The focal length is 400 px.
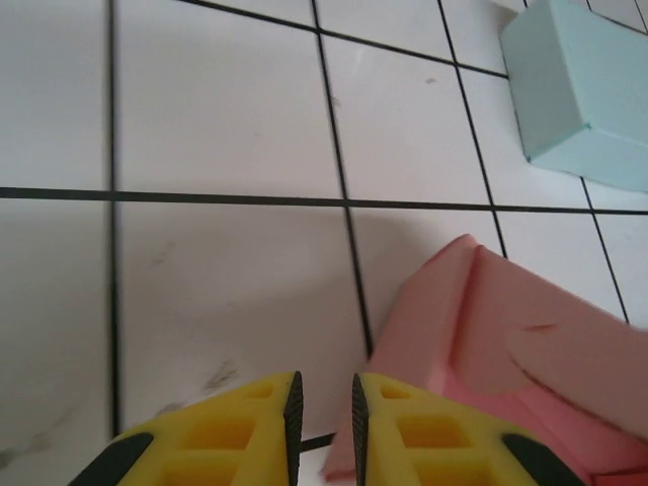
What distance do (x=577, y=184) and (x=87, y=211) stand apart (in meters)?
0.300

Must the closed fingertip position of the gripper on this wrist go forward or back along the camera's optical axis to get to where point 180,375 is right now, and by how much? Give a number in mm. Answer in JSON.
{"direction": "forward", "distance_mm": 47}

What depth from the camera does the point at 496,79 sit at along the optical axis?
275 millimetres

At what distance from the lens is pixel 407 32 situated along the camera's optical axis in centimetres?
24.8

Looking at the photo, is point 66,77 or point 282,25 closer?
point 66,77

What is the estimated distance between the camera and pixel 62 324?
0.130m

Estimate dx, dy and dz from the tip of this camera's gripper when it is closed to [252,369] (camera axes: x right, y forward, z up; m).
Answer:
(-0.028, 0.058, -0.013)

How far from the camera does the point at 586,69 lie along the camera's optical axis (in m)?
0.246

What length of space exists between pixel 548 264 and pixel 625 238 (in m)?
0.095

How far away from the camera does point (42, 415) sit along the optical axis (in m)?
0.121

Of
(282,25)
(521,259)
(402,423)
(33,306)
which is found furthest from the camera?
(521,259)

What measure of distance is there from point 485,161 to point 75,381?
0.769 feet

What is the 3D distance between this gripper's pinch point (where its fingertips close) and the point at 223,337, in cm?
6.9

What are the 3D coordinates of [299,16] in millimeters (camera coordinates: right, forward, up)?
(-12, 213, 122)

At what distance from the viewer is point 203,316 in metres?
0.150

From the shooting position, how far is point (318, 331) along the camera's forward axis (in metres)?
0.167

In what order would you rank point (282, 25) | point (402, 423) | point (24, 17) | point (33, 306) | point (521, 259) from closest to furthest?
point (402, 423) → point (33, 306) → point (24, 17) → point (282, 25) → point (521, 259)

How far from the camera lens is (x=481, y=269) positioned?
6.49 inches

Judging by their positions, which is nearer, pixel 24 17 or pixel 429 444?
pixel 429 444

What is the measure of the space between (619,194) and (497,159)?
12.7cm

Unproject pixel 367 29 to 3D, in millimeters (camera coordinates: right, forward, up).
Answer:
(26, 233, 126)

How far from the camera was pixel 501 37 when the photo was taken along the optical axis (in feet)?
0.943

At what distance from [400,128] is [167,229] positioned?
0.137 m

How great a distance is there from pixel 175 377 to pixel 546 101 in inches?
10.27

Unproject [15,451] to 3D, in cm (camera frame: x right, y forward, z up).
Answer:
(-9.0, 11.7, -6.0)

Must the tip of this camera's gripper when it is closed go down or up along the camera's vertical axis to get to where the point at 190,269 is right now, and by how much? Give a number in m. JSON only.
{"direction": "up", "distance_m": 0.025}
